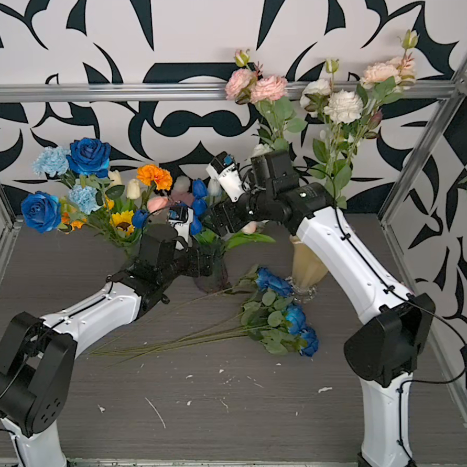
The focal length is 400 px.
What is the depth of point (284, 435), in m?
0.833
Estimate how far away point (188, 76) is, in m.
0.951
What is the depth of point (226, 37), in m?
0.873
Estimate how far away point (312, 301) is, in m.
1.042
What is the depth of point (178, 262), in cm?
78.2
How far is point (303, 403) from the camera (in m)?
0.879
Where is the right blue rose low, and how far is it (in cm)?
(294, 340), 93.2 cm
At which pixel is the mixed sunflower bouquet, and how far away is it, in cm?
(77, 184), 66.8 cm
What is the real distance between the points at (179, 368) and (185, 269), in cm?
26.5
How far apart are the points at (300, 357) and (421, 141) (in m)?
0.666
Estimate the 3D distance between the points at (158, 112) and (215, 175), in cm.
34.1
